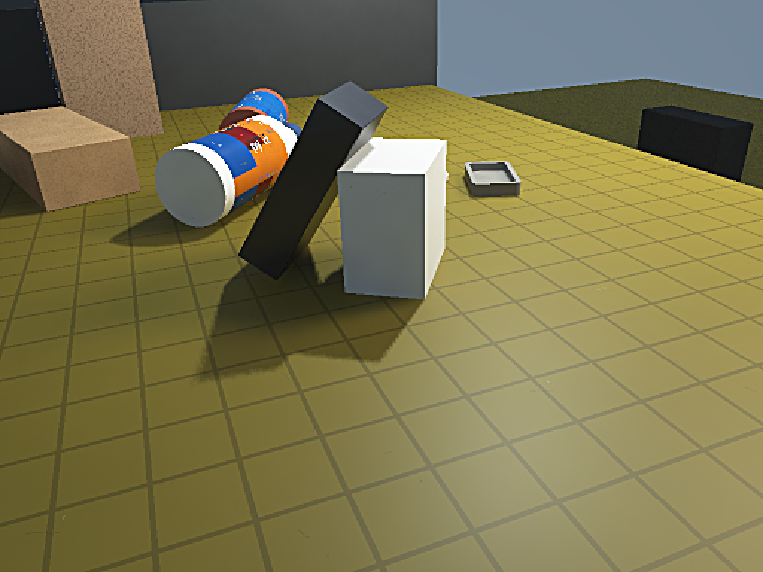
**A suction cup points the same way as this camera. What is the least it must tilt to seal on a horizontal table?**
63°

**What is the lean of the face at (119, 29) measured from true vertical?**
0°

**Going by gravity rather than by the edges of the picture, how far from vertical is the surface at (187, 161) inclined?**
0°

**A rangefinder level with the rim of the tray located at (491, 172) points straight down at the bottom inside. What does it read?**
0.008m

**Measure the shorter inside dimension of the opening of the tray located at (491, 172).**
0.036m

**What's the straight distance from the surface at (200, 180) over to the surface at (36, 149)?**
0.179m

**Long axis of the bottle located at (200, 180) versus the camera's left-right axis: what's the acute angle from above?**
71°

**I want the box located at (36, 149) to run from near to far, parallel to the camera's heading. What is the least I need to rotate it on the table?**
39°

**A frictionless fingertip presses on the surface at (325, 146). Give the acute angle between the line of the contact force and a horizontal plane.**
0°

